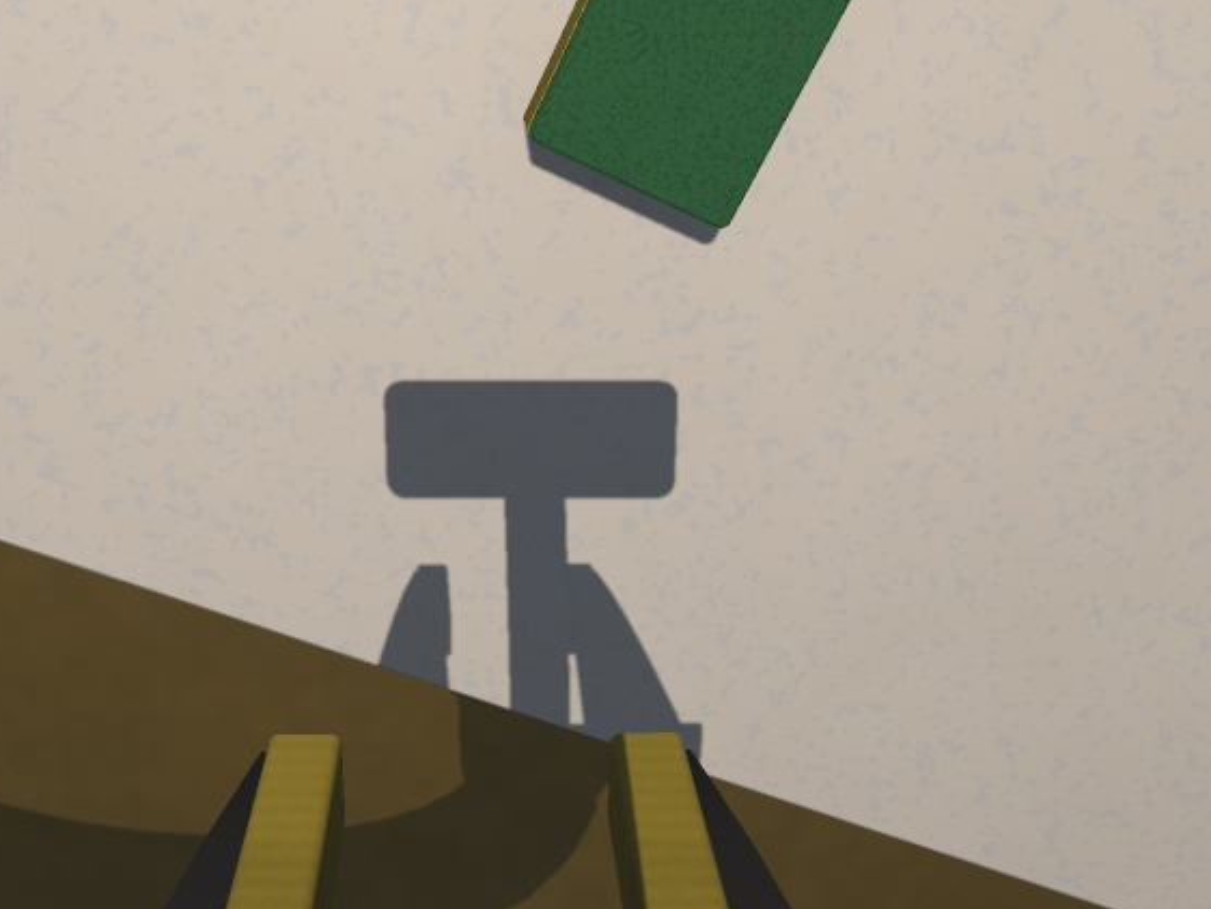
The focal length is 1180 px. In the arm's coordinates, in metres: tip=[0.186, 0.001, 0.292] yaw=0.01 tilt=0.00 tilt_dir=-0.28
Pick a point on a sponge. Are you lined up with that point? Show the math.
Sponge: pixel (707, 16)
Going straight down, the gripper lands at: (470, 272)
Gap right in the picture ≈ 0.063 m
Gap up in the picture ≈ 0.076 m
Picture right, in the arm's axes = (cos(yaw), sin(yaw)) = (cos(0.01), sin(0.01)) = (1.000, 0.010)
Picture up, in the arm's axes = (-sin(yaw), cos(yaw)) = (-0.010, 1.000)
Move = gap right · picture right + gap up · picture up = 0.063 · (1.000, 0.010) + 0.076 · (-0.010, 1.000) = (0.062, 0.077) m
Target = tip + move = (0.186, 0.001) + (0.062, 0.077) = (0.248, 0.078) m
Distance to move = √(0.062² + 0.077²) = 0.099 m
Lined up (within 0.02 m)? 0.099 ≥ 0.02, so no
